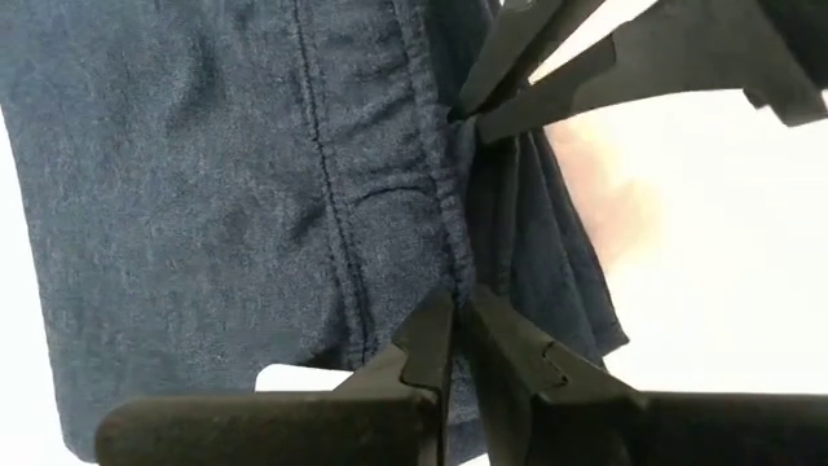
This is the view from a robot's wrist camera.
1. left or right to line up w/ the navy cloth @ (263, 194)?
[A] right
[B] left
[B]
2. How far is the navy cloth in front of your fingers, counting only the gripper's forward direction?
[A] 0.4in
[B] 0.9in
[B]
